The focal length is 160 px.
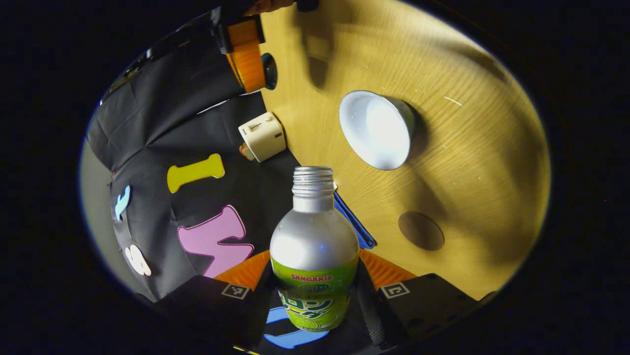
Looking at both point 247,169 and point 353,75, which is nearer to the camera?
point 353,75

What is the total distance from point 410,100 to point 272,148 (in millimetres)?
657

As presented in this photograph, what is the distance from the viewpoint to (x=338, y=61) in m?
0.181

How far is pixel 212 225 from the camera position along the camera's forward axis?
47.9 cm

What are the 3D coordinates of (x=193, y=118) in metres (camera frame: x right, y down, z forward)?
(-0.679, -0.391, 0.622)

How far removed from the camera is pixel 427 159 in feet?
0.521

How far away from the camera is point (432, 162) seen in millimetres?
154

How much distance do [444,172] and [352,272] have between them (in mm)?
164

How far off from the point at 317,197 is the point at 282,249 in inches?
1.76

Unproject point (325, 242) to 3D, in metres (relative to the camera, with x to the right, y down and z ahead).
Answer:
(0.007, 0.043, 0.089)

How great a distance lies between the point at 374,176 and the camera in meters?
0.291

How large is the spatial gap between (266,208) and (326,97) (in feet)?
1.621

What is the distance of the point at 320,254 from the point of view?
8.4cm

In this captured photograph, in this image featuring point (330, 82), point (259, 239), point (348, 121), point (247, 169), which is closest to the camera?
point (348, 121)

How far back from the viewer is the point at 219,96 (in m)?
0.582

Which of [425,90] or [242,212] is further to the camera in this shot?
[242,212]

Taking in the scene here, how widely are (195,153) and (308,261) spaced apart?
87.4 centimetres

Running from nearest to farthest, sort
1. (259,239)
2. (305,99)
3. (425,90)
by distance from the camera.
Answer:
(425,90) < (305,99) < (259,239)

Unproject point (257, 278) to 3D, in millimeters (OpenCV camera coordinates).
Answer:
(-40, 78, 85)

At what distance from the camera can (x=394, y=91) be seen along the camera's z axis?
143mm

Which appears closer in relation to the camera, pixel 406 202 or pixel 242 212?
pixel 406 202

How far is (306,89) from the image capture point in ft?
1.051

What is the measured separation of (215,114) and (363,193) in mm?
827
